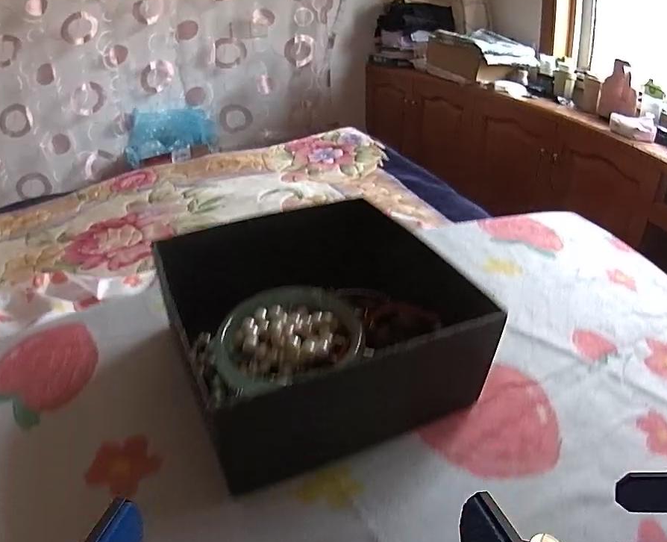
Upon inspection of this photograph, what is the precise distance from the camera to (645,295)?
0.317m

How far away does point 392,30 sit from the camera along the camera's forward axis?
2.006 m

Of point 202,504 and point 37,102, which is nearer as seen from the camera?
point 202,504

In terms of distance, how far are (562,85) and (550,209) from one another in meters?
0.591

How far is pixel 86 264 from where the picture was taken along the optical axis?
873mm

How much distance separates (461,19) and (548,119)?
85.2 centimetres

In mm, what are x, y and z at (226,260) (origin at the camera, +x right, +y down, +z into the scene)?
(-58, -7, 248)

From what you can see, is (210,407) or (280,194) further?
(280,194)

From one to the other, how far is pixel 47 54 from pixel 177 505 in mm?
1981

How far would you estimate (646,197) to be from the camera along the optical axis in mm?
1092

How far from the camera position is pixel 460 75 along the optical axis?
65.83 inches

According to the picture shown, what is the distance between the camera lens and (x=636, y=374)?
0.780ft

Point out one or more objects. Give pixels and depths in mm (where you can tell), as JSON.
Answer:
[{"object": "floral quilt", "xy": [155, 207], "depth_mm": 1112}, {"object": "green bangle", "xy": [233, 319]}, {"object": "pearl bead string", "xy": [289, 330]}, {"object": "blue bag", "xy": [170, 132], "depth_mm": 1846}, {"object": "black open box", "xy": [364, 386], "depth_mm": 163}]

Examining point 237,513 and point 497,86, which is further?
point 497,86

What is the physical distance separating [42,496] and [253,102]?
205.1 centimetres

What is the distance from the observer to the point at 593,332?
0.270 meters

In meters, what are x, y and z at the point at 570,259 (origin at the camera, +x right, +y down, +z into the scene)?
(0.198, -0.019, 0.351)

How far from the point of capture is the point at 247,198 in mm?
1135
